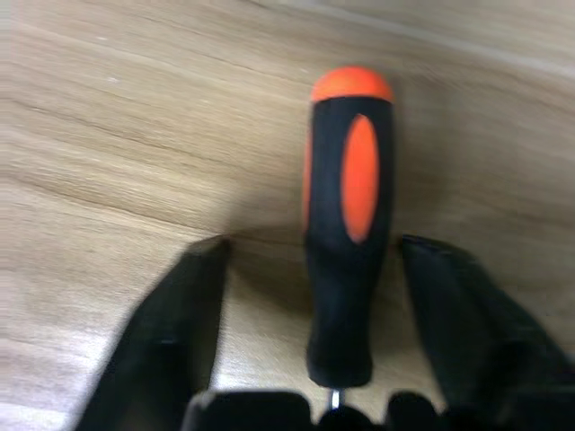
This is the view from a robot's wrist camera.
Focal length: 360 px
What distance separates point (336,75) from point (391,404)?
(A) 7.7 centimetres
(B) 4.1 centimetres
A
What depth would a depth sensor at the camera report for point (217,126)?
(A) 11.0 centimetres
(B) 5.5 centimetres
A
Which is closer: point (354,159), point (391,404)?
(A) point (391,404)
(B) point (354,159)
A
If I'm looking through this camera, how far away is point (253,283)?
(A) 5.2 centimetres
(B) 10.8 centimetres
B
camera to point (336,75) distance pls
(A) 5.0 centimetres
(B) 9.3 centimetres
B
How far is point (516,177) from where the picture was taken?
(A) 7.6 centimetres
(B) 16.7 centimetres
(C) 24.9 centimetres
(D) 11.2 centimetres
D
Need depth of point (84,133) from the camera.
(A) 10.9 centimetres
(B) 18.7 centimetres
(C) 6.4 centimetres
A
